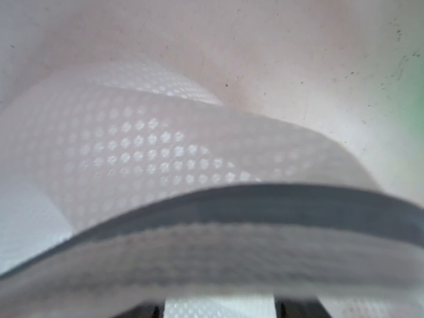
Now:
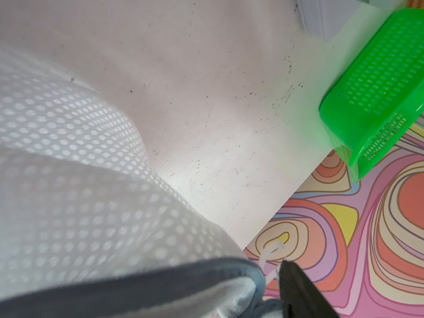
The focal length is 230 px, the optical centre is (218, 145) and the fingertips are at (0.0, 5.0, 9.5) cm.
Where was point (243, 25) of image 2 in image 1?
out of view
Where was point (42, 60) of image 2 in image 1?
[155, 61]
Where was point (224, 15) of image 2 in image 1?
out of view
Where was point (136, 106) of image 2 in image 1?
[232, 101]
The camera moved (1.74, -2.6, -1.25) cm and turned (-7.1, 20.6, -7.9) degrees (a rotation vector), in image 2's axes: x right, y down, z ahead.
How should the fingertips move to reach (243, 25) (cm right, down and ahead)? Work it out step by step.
In image 1: out of view, so can't triangulate
Estimated depth ~ 18.5 cm
Right of the camera ~ 2.0 cm
Down from the camera ~ -9.0 cm
Offset = (right, down, depth) - fingertips = (2.0, -9.0, 18.5) - (0.0, 5.0, 9.5) = (2.0, -14.0, 9.0) cm
Between the fingers? no
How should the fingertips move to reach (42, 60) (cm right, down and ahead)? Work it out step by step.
In image 1: (155, 61)
Lens distortion: small
Without the rotation = (155, 61) rotated by (7.1, -20.6, 7.9) degrees = (62, -10)
Parallax in y = -10 - 60 = -70 px
Pixels from centre = -10 - 145 = -155 px
Depth = (focal length * move down - pixels from centre * move ahead) / parallax = (230 * (-2.6) - (-155) * (-1.25)) / (-70) = (-598 - 193.75) / (-70) = -791.75 / (-70) = 11.3 cm
Right of the camera ~ -8.7 cm
Down from the camera ~ -3.9 cm
Offset = (right, down, depth) - fingertips = (-8.7, -3.9, 11.3) - (0.0, 5.0, 9.5) = (-8.7, -8.9, 1.8) cm
Between the fingers? no
